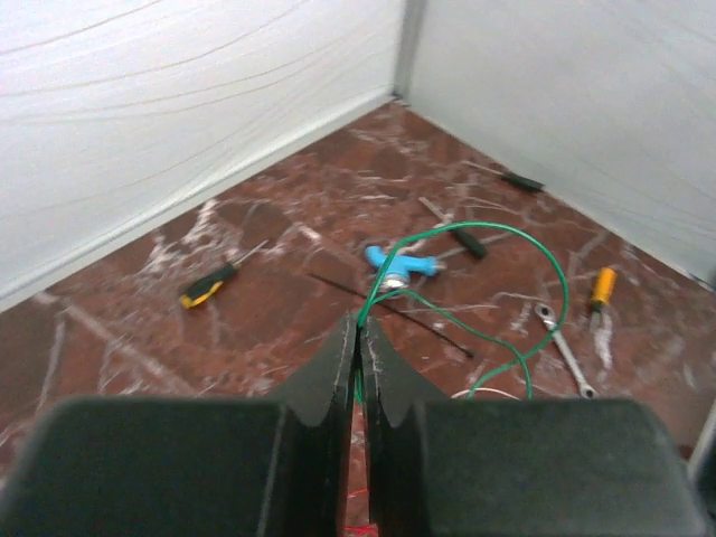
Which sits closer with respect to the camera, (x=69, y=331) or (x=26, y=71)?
(x=26, y=71)

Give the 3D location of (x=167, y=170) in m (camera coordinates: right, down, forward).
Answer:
(-0.273, -0.141, 0.619)

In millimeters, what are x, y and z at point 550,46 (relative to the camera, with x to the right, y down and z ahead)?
(302, -352, 683)

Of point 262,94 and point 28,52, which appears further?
point 262,94

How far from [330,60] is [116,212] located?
0.414 meters

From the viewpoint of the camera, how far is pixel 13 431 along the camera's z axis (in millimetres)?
447

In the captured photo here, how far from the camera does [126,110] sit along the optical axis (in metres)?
0.520

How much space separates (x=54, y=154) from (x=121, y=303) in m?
0.188

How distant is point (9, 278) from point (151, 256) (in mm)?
165

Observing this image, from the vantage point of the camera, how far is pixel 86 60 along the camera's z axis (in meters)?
0.455

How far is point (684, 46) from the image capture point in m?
0.570

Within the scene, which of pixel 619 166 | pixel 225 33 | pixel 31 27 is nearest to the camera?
pixel 31 27

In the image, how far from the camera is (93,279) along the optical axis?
0.565 meters

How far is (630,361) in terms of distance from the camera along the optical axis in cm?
56.4

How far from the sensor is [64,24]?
1.383 ft

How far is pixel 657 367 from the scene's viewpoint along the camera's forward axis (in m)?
0.562

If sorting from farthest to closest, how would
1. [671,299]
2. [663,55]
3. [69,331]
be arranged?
1. [671,299]
2. [663,55]
3. [69,331]

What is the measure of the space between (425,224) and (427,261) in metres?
0.097

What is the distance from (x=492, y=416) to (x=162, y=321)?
1.851ft

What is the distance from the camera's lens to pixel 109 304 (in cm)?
54.5

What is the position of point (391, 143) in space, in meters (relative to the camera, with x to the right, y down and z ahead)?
(0.057, -0.228, 0.791)

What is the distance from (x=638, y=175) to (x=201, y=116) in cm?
67.4

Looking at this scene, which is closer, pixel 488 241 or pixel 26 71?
pixel 26 71
